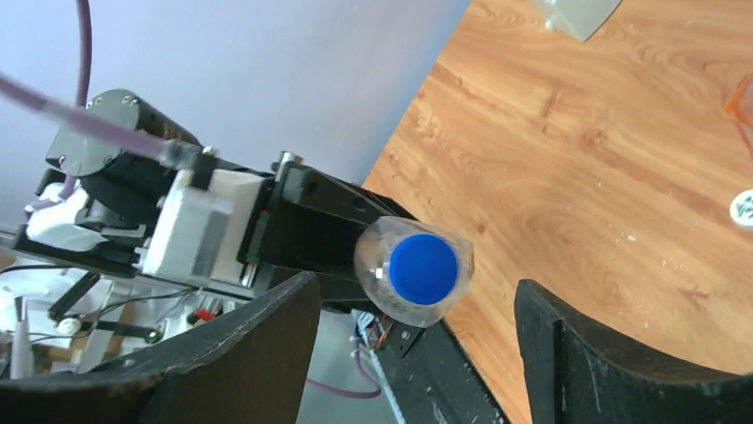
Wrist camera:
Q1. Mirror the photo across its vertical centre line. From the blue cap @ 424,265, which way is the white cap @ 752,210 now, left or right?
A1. left

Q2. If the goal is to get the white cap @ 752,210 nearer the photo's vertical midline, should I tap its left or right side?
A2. right

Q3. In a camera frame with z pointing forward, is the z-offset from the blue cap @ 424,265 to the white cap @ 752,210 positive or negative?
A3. positive

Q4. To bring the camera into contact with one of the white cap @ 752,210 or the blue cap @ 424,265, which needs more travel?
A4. the white cap

